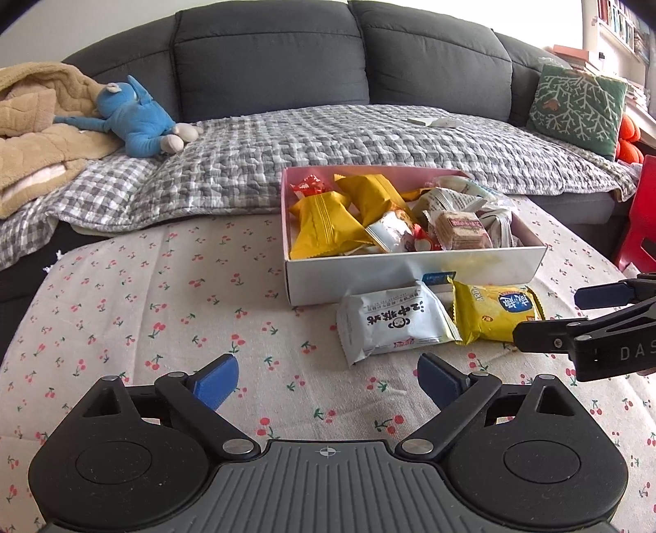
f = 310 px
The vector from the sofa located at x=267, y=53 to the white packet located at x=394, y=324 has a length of 85.2 cm.
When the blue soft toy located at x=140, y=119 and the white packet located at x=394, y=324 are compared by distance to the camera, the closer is the white packet.
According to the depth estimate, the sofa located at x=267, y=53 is 67.5 cm from the camera.
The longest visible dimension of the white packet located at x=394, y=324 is 8.2 cm.
